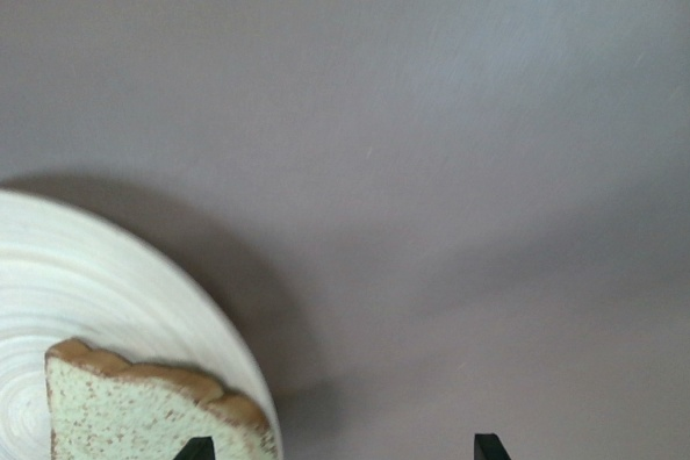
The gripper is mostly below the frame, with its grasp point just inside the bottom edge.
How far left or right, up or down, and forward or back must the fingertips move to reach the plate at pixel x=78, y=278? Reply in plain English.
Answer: 15.1 centimeters left, 5.1 centimeters up and 8.9 centimeters forward in the gripper frame.
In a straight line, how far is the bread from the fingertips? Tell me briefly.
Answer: Something like 15.1 centimeters.
